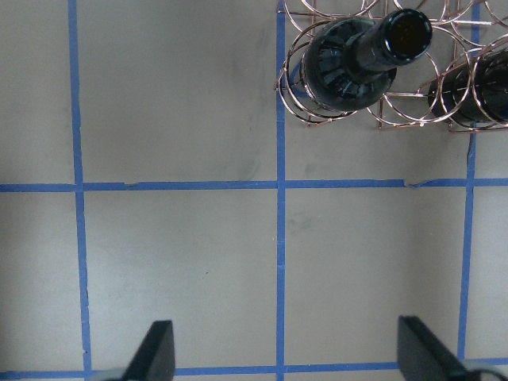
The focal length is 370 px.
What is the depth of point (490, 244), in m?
0.47
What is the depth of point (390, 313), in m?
0.47
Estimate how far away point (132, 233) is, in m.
0.45
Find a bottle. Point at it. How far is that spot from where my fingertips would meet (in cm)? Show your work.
Where the fingertips would meet: at (283, 326), depth: about 16.0 cm
Bottle: at (352, 59), depth: about 24.0 cm
Forward = object depth - fingertip depth = 24.0 - 16.0 = 8.0 cm
Right of the fingertips: about 5.0 cm
Down from the fingertips: about -14.5 cm
Total distance = sqrt(forward^2 + right^2 + down^2) = sqrt(8.0^2 + 5.0^2 + (-14.5)^2) = 17.3 cm
